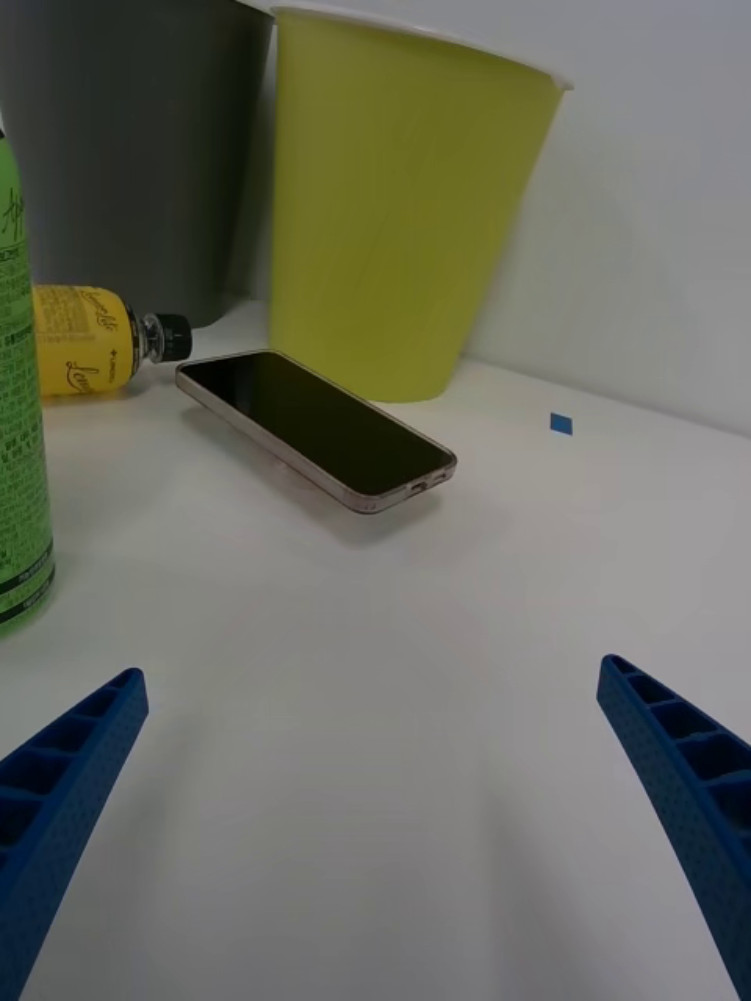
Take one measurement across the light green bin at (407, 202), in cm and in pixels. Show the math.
Physical size: about 17.4 cm
Opposite edges: (274, 176), (502, 250)
Size in pixels = sqrt((502 - 274)^2 + (250 - 176)^2) = 240 px
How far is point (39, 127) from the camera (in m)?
0.407
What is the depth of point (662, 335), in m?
0.568
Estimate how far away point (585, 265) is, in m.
0.550
